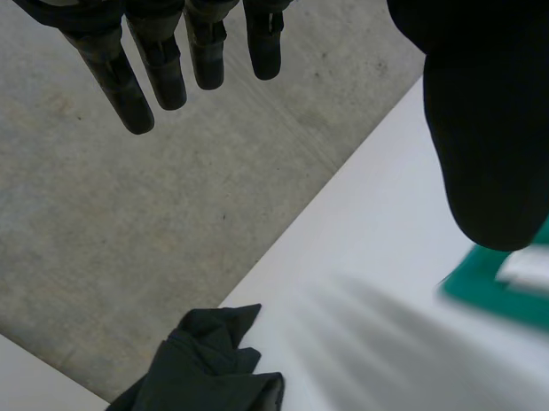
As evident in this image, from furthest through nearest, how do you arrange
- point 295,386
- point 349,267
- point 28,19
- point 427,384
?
point 28,19 > point 349,267 > point 295,386 > point 427,384

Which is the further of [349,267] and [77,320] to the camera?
[77,320]

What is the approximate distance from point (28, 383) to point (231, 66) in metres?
0.58

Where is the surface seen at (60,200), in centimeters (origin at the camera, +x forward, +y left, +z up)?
(54.3, 33.5, 0.8)

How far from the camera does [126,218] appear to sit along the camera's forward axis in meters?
0.57

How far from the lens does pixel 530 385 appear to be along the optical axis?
177mm

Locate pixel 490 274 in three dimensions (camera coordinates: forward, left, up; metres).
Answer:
(0.243, -0.153, -0.049)

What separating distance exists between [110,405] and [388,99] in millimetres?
667

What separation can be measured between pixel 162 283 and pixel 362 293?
1.259ft

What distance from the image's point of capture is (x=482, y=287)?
0.785 ft

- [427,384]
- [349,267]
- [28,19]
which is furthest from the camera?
[28,19]

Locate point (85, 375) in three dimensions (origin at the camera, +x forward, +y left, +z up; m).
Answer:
(0.570, 0.313, -0.282)

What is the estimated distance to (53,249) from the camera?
54.5 cm

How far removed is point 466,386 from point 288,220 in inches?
18.23

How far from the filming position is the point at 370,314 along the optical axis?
0.990 ft

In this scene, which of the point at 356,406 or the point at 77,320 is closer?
the point at 356,406

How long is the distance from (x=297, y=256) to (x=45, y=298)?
40.5 cm

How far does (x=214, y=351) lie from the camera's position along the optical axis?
38.3cm

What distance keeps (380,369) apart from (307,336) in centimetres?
10.7

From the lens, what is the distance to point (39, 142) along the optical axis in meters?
0.53

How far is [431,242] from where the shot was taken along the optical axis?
1.022 ft

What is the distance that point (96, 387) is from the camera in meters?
0.58

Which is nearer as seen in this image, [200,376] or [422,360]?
[422,360]
